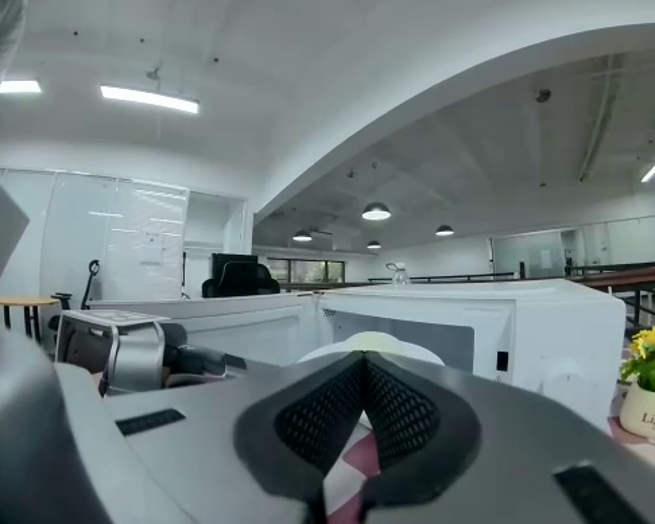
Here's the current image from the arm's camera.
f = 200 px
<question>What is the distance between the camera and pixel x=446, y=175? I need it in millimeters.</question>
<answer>3396 mm</answer>
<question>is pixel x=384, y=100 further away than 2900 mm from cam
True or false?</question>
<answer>False</answer>
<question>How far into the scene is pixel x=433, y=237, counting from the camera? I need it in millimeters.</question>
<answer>4762 mm</answer>
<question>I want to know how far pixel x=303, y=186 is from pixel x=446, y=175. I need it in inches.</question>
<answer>115.5 in</answer>
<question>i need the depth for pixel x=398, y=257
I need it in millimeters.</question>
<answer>5460 mm</answer>
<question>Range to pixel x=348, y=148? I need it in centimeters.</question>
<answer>160.8 cm</answer>
